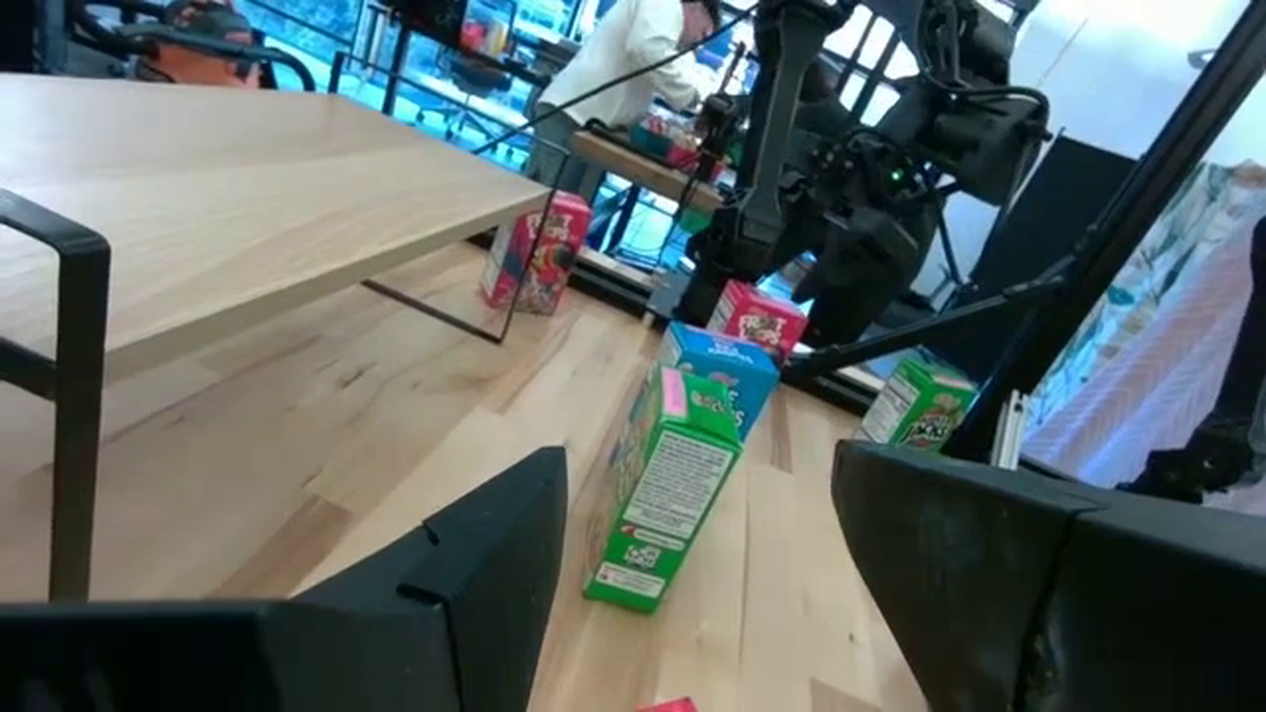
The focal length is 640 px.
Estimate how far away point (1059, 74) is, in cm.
366.0
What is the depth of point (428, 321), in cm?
56.9
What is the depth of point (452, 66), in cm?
421.5
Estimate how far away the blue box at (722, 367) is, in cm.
43.4
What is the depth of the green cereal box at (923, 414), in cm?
64.0
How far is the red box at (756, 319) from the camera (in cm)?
61.1
